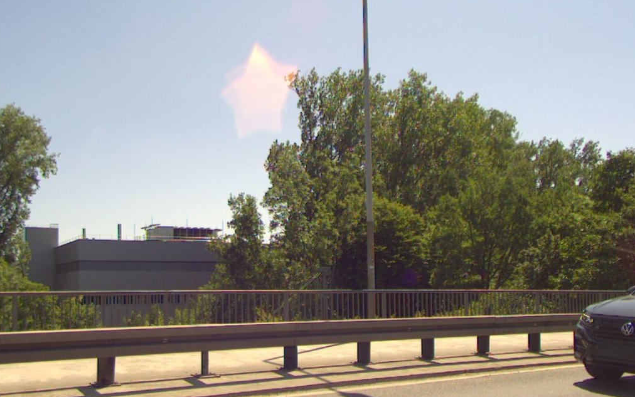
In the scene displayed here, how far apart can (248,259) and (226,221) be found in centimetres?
363

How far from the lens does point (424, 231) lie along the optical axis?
50.1 m

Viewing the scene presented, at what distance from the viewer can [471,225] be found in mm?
49633

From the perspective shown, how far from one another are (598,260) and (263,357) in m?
27.3

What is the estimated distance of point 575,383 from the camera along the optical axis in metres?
8.34

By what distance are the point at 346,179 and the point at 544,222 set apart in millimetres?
14085

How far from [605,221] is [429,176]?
122ft

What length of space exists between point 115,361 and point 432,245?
4317 centimetres

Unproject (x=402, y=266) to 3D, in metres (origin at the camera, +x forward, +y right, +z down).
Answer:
(48.32, 6.39, 5.07)

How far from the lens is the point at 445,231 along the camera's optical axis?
45.5 metres

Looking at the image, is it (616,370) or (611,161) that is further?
(611,161)

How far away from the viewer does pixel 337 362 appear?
28.8 feet

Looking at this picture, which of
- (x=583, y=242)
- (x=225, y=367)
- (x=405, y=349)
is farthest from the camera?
(x=583, y=242)

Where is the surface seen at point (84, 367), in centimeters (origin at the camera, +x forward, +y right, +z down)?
(773, -309, 214)

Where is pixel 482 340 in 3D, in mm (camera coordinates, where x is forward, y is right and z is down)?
(11575, 2980, 2502)

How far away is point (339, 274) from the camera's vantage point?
159 ft

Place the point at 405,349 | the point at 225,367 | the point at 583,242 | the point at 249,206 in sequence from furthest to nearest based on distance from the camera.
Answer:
the point at 249,206, the point at 583,242, the point at 405,349, the point at 225,367

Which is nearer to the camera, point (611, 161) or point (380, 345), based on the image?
point (380, 345)

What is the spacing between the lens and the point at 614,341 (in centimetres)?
869

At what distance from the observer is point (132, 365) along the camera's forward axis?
801 cm

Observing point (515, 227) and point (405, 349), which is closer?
point (405, 349)

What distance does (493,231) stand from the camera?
149 ft

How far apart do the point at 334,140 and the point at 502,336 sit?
186 feet
